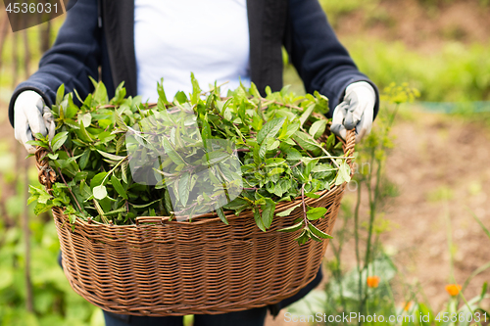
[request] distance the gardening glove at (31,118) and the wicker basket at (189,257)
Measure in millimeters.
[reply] 354 millimeters.
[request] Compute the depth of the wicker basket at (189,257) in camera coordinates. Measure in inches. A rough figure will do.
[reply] 30 inches.
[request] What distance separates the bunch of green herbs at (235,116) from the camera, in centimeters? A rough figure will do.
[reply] 81 centimeters.
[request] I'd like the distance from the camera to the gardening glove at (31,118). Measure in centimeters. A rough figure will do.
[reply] 81 centimeters.
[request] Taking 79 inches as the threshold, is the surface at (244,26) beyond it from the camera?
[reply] No.
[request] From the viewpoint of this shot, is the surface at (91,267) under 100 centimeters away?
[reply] Yes.
